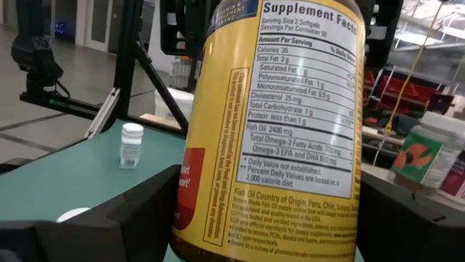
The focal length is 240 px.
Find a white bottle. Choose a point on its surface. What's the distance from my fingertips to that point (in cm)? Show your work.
Where the fingertips would meet: pixel (256, 172), depth: about 10.9 cm
White bottle: pixel (133, 129), depth: about 45.6 cm
Forward = object depth - fingertip depth = 45.6 - 10.9 = 34.7 cm
Right of the fingertips: about -20.6 cm
Down from the fingertips: about -2.3 cm
Straight-line distance = sqrt(forward^2 + right^2 + down^2) = sqrt(34.7^2 + (-20.6)^2 + (-2.3)^2) = 40.4 cm
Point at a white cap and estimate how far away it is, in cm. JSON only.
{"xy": [451, 124], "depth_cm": 31.6}
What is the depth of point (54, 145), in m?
2.036
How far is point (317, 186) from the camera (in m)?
0.067
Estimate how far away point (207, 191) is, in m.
0.071
